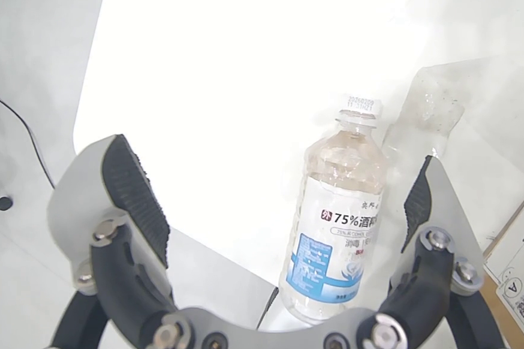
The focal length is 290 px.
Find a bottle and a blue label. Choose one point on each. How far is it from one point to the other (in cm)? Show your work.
Bottle: pixel (344, 180), depth ≈ 19.9 cm
Blue label: pixel (306, 270), depth ≈ 21.4 cm
Difference across the image ≈ 7.4 cm
Depth difference = 21.4 − 19.9 = 1.5 cm
Straight-line distance = √(difference across the image² + depth difference²) = √(7.4² + 1.5²) = 7.6 cm
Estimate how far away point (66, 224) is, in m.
0.09
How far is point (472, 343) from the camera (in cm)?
7.3
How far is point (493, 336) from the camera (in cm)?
7.3
